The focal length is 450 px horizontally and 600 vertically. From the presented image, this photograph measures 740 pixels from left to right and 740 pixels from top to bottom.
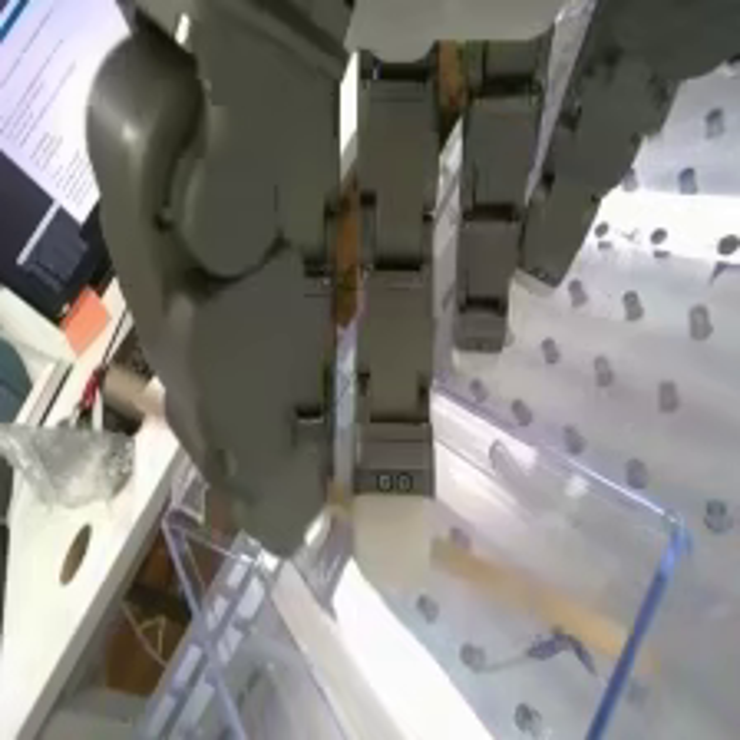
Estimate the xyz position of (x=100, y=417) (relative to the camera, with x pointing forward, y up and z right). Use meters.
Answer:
(0.732, -0.061, -0.446)

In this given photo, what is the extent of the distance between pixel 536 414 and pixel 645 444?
0.140 ft

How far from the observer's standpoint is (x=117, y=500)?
1.822 ft

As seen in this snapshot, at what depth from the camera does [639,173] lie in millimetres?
208

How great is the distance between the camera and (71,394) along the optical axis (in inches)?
35.35

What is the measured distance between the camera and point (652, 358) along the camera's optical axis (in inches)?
6.76

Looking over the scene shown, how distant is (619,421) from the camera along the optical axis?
0.171 meters

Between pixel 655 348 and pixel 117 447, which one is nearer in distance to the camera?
pixel 655 348

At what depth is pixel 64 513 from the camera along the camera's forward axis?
2.168 ft

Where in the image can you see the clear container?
[569, 467]

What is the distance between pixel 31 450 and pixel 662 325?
0.581m

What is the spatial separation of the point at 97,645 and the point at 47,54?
2.155ft

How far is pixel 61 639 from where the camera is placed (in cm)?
50.9

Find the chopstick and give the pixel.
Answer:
[556,616]

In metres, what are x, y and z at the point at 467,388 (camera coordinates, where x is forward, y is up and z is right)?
(0.224, -0.007, 0.046)

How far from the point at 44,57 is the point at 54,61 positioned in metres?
0.012

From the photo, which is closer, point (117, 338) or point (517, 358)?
point (517, 358)

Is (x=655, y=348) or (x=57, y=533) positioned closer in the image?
(x=655, y=348)

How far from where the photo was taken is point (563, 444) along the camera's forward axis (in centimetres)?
18.1
